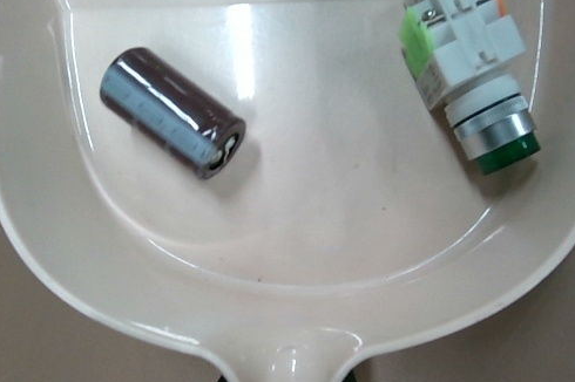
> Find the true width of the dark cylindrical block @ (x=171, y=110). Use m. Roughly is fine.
Just about 0.03 metres.
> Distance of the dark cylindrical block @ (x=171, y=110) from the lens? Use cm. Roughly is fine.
19 centimetres or so.
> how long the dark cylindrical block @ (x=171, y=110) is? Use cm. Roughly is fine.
close to 6 centimetres
